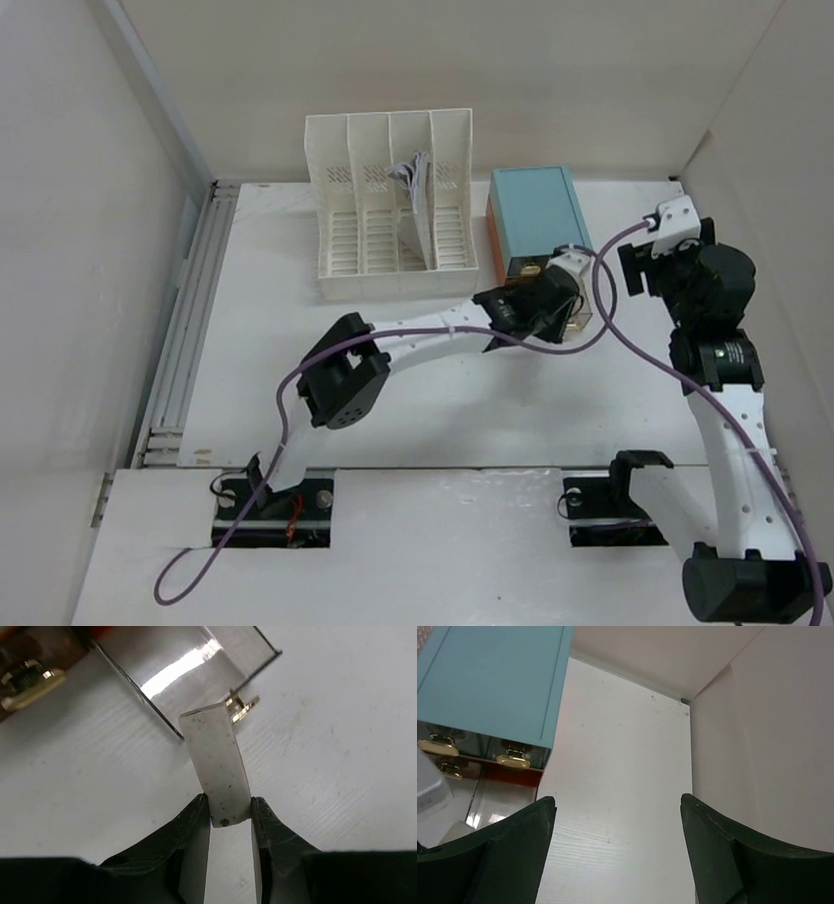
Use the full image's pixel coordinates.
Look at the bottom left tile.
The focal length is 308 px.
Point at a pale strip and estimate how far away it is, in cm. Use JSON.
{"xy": [221, 760], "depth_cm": 12.9}
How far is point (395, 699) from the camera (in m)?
0.277
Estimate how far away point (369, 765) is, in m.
0.273
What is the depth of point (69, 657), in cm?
19.8
